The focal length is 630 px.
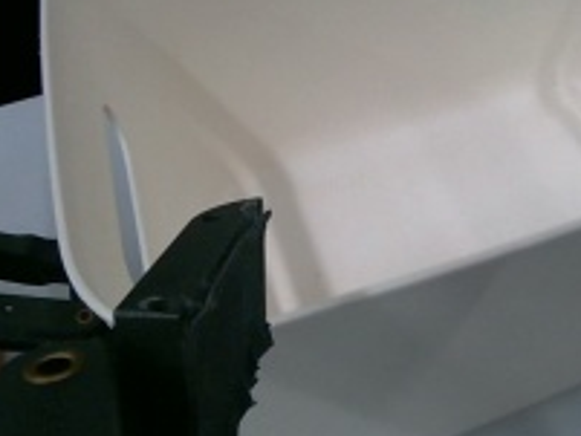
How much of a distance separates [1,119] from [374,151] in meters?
0.222

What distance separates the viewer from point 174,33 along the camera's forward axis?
0.267 metres

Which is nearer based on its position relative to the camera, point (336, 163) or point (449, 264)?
point (449, 264)

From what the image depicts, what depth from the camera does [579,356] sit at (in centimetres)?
20.1

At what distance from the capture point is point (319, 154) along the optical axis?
330 millimetres

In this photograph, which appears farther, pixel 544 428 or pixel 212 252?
pixel 544 428

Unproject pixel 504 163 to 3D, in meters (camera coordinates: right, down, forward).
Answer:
(0.112, -0.029, 0.316)

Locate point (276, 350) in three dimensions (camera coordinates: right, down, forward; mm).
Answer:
(-2, 27, 131)

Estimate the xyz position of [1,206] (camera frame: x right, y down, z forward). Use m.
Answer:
(-0.151, -0.007, 0.356)

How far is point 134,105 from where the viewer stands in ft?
0.839

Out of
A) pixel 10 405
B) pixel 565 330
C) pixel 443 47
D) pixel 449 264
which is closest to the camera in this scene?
pixel 10 405

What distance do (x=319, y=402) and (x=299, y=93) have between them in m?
0.178

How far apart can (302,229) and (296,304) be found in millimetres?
41

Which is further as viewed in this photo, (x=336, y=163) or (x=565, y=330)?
(x=336, y=163)

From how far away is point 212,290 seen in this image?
76 millimetres

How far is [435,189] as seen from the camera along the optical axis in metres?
0.315

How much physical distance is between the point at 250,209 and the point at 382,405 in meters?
0.109

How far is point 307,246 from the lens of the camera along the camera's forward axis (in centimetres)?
30.7

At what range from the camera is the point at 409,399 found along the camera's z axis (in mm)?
184

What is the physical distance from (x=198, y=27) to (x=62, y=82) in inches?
3.79

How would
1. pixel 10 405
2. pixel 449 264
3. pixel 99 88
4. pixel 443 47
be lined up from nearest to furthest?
pixel 10 405
pixel 449 264
pixel 99 88
pixel 443 47

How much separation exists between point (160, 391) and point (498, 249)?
7.8cm

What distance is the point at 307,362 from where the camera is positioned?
0.143 metres
